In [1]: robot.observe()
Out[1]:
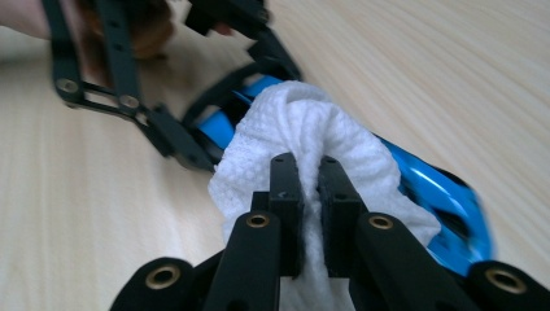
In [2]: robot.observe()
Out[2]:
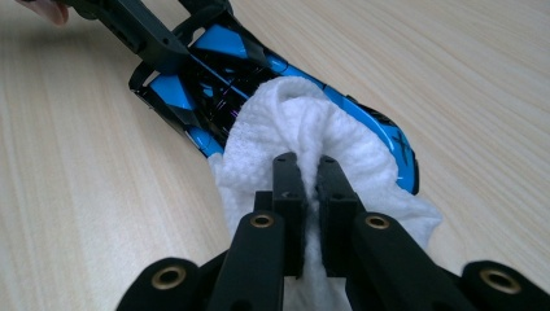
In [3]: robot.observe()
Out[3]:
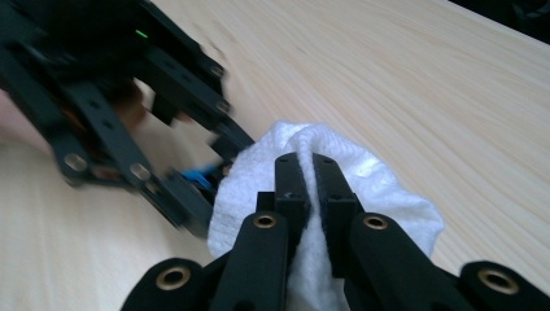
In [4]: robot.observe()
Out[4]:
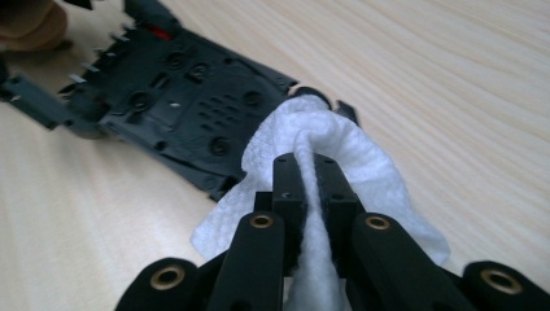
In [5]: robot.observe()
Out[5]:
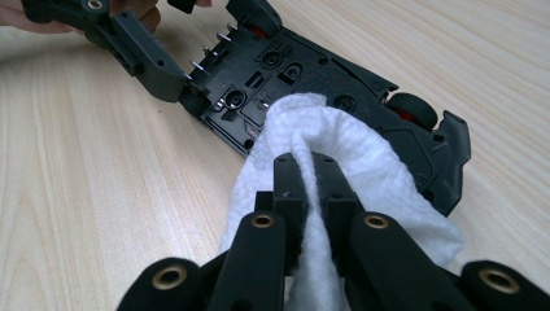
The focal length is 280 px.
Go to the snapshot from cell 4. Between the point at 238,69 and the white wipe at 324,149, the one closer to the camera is the white wipe at 324,149.
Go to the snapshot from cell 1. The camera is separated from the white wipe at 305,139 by 9.1 cm.
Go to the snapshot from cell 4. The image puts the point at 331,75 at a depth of 17.6 cm.
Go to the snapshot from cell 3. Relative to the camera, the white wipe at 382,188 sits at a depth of 10.0 cm.
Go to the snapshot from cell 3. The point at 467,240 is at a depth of 17.6 cm.
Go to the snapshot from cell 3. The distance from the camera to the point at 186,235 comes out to 17.7 cm.
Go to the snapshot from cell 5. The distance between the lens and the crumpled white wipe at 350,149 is 9.9 cm.
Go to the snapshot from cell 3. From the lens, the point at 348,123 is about 23.9 cm away.
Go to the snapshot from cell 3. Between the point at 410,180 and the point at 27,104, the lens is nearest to the point at 27,104.
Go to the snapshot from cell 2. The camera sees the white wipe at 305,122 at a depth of 9.9 cm.
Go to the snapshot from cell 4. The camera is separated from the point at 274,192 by 7.6 cm.
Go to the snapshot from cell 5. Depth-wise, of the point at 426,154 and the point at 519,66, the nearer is the point at 426,154.
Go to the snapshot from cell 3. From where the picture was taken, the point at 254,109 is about 25.1 cm away.
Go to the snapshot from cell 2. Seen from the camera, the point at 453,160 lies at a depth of 15.4 cm.
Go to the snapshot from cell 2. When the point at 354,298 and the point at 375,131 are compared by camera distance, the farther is the point at 375,131.
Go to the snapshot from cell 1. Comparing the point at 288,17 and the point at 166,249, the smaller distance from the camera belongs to the point at 166,249.
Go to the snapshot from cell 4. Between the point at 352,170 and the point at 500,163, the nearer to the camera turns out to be the point at 352,170.
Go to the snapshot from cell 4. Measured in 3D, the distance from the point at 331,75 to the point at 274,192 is 12.2 cm.
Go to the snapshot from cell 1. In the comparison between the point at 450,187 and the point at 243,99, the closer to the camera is the point at 450,187.
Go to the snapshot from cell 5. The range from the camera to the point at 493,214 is 12.2 cm.
